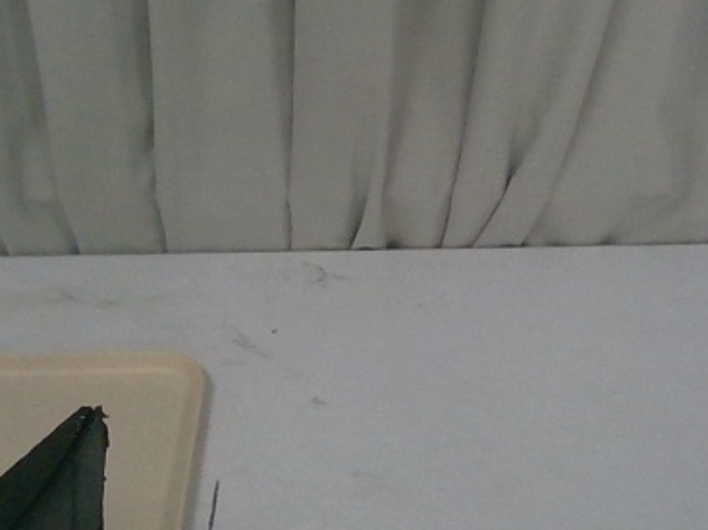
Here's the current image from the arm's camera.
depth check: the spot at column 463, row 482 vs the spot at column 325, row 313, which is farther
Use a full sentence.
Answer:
Ranking the spot at column 463, row 482 and the spot at column 325, row 313 by depth, the farther comes out as the spot at column 325, row 313.
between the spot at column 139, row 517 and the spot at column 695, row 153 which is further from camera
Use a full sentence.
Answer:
Checking the spot at column 139, row 517 against the spot at column 695, row 153, the farther from the camera turns out to be the spot at column 695, row 153.
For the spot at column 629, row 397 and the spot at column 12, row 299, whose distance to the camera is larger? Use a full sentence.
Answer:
As for the spot at column 629, row 397 and the spot at column 12, row 299, the farther away is the spot at column 12, row 299.
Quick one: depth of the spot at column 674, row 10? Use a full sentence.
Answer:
From the viewpoint of this photo, the spot at column 674, row 10 is 0.512 m away.
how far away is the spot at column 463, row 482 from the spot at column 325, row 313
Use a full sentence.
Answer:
The Euclidean distance from the spot at column 325, row 313 to the spot at column 463, row 482 measures 0.176 m.
